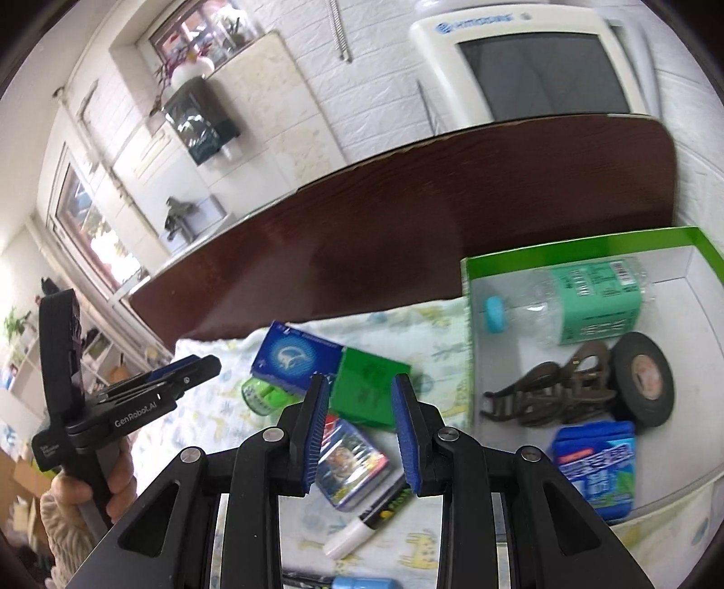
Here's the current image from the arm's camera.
Tell me the distance from the camera to the point at (212,221). Answer in a sentence.
Answer: From the lens, the point at (212,221) is about 33.3 inches away.
how far away is the point at (339,289) from the camera in this shot
Answer in a sentence.
Answer: In camera coordinates, the point at (339,289) has a depth of 11.2 inches.
How far is the white-tipped marker at (367,521) from me, looking through this camera? Answer in a sentence.
Answer: From the viewpoint of this photo, the white-tipped marker at (367,521) is 6.0 inches away.
Checking: how far is the green carton at (369,390) from my camera right now? Answer in a sentence.
Answer: From where the picture was taken, the green carton at (369,390) is about 8.4 inches away.
Is the gap between the camera and the point at (404,215) smaller than 4 inches?
Answer: No
the depth at the card pack at (351,467)? Answer in a sentence.
Answer: Measured from the camera, the card pack at (351,467) is 7.4 inches away.
